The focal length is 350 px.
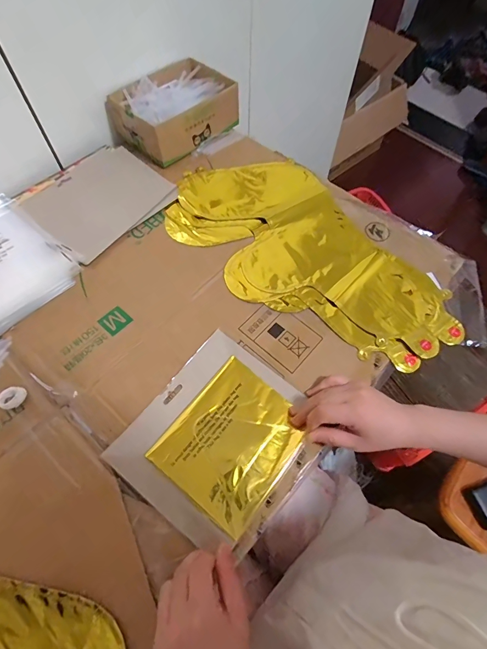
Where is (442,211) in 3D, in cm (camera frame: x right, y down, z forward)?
(50.0, -28.4, 87.3)

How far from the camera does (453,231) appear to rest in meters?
0.89

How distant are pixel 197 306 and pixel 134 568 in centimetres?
29.1

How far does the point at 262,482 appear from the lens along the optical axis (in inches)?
14.42

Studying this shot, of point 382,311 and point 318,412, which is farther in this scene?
point 382,311

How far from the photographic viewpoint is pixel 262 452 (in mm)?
378

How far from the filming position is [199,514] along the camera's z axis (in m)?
0.35

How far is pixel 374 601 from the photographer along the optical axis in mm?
300

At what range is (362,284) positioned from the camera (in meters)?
0.48

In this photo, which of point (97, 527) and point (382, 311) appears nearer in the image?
point (97, 527)

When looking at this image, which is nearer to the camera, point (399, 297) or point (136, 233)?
point (399, 297)

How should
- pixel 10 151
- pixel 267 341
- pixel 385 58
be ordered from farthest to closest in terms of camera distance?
pixel 385 58
pixel 10 151
pixel 267 341

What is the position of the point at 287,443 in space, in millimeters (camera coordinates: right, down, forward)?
(50, 133, 386)

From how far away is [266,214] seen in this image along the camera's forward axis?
1.762 feet

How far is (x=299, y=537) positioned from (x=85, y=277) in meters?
0.45

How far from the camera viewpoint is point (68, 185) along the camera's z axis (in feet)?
1.85

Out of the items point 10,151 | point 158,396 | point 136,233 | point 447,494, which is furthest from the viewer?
point 447,494

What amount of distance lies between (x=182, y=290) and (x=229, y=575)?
32.3 centimetres

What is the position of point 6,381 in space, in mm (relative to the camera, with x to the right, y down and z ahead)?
(-276, 67, 412)

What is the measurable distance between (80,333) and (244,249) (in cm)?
24.6

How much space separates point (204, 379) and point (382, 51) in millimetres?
1501

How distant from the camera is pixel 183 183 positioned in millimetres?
570

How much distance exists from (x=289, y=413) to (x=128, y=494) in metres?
0.19
